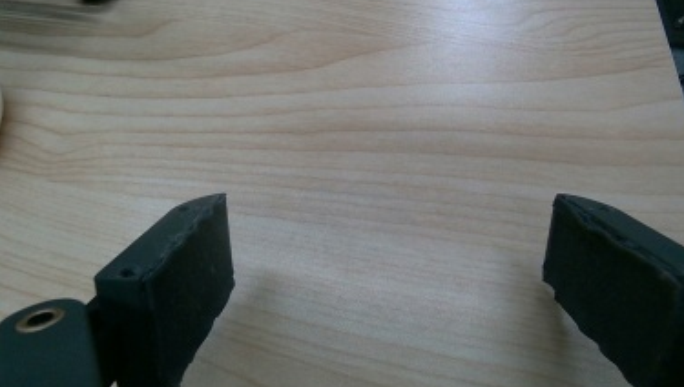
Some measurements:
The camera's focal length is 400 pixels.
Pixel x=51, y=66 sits seventeen centimetres from the camera.
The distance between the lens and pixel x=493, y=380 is nine centimetres.
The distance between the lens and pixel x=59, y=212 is thirteen centimetres.
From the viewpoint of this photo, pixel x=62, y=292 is eleven centimetres away.
